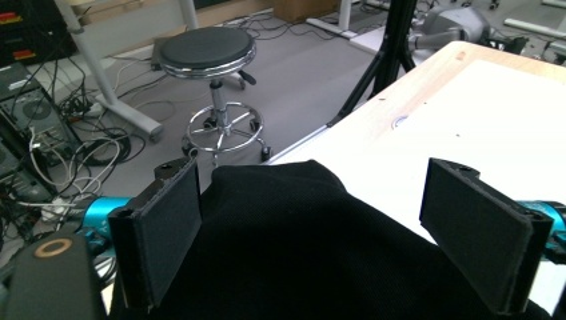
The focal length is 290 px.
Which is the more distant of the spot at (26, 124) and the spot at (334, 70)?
spot at (334, 70)

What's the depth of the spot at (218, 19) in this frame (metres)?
2.36

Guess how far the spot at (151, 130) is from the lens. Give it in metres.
1.29

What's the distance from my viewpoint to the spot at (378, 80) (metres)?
1.43

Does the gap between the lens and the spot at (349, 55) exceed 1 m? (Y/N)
Y.

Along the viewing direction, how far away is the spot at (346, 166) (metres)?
0.33

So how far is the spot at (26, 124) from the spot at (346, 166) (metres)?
1.29

